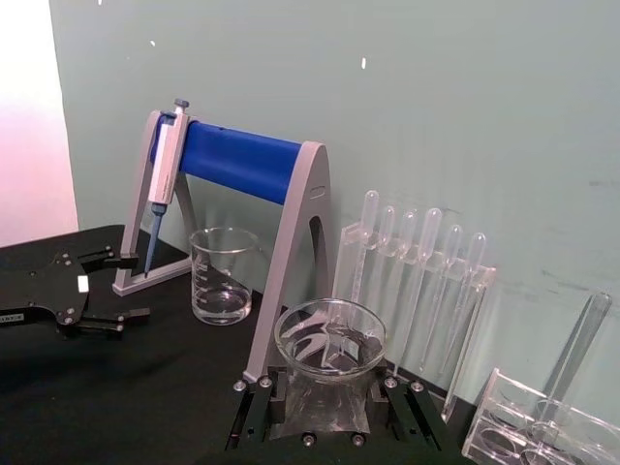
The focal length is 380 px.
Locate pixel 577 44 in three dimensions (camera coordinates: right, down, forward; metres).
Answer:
(0.224, -0.157, 0.314)

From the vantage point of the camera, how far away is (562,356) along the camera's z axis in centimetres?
37.5

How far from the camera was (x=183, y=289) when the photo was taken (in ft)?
2.005

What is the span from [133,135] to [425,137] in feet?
1.967

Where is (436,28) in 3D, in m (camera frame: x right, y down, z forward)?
(0.128, -0.204, 0.377)

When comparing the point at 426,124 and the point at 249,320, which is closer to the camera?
the point at 426,124

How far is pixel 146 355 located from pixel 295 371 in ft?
1.267

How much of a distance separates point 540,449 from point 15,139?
3.635 ft

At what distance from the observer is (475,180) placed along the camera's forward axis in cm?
38.8

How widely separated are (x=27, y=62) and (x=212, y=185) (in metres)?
0.571

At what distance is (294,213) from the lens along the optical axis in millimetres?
400

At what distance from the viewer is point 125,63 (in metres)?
0.715

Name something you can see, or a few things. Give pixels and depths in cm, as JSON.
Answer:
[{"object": "pipette", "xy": [165, 179], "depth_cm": 49.4}]

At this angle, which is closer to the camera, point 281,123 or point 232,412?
point 232,412

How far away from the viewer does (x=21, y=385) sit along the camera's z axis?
0.400m

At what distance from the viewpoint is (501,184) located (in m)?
0.373

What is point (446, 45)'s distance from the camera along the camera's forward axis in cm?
37.5

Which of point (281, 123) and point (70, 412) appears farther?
point (281, 123)
